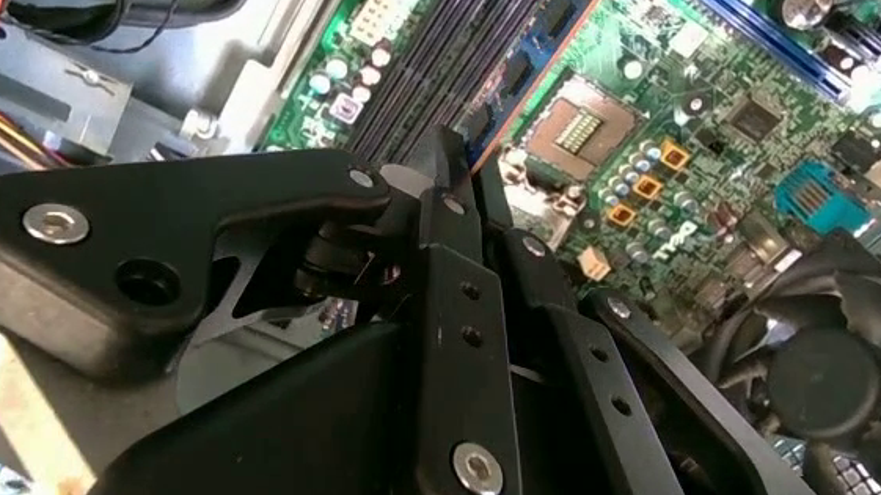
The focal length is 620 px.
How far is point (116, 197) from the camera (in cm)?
7.6
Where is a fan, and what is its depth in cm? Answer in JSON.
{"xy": [837, 376], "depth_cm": 22.9}
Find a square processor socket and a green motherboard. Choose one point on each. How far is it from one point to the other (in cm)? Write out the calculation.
Square processor socket: pixel (583, 124), depth ≈ 28.0 cm
Green motherboard: pixel (699, 131), depth ≈ 28.4 cm
Difference across the image ≈ 5.5 cm
Depth difference = 28.4 - 28.0 = 0.4 cm
Distance = √(difference across the image² + depth difference²) = √(5.5² + 0.4²) = 5.5 cm
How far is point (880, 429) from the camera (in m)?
0.211
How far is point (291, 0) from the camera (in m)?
0.259
